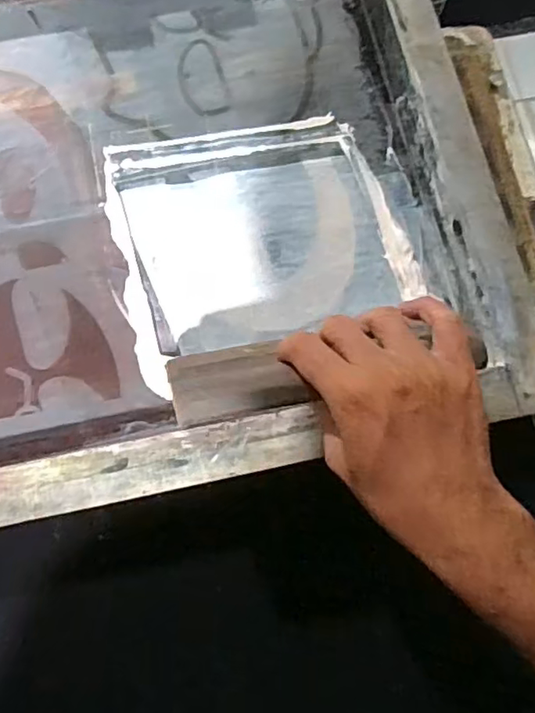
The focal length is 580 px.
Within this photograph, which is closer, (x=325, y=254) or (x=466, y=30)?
(x=325, y=254)

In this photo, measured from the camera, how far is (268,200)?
47.6 centimetres

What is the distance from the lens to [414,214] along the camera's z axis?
0.497 metres

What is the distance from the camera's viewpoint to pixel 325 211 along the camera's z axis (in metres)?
0.484

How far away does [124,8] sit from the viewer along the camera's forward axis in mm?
474

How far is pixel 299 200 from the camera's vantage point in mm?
478

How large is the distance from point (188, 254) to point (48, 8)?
262 mm

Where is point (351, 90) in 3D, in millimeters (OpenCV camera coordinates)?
(71, -238, 498)

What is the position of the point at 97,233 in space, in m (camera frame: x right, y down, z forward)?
(-0.141, -0.104, 0.451)

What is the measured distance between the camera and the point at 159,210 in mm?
463

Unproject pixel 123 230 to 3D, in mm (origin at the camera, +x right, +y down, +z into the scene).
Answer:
(-120, -107, 454)

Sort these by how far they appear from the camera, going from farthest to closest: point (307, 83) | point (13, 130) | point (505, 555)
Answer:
point (307, 83) → point (13, 130) → point (505, 555)

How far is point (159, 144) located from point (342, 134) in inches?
6.22

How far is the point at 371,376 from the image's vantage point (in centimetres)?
32.8

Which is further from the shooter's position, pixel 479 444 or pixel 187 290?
pixel 187 290

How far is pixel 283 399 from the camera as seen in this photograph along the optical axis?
0.356 metres

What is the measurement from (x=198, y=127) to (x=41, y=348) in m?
0.227

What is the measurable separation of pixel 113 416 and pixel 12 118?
0.878 feet

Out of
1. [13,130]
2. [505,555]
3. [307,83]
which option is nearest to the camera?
[505,555]

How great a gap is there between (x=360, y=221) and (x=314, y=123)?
0.311ft

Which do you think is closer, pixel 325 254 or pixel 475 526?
pixel 475 526

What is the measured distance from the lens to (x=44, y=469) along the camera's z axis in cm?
39.5

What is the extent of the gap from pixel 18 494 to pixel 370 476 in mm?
232
